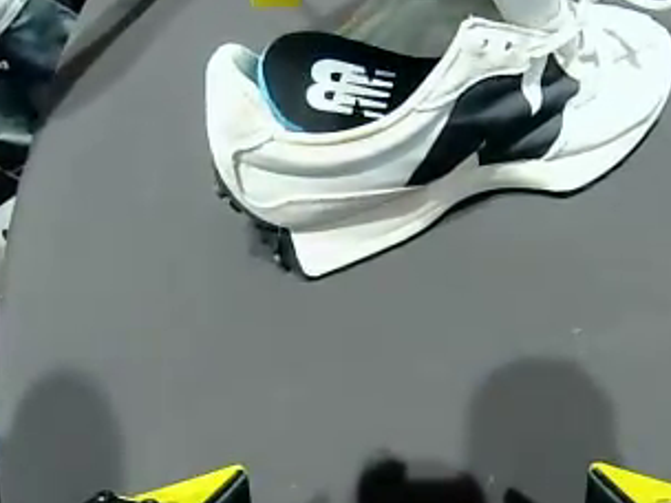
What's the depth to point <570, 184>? approx. 24.1 centimeters
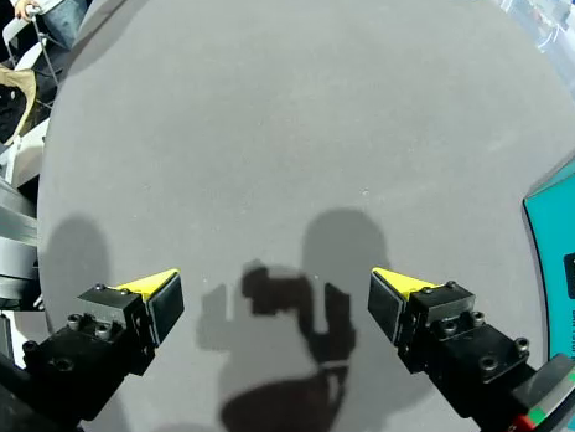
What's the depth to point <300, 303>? approx. 21.9 centimeters
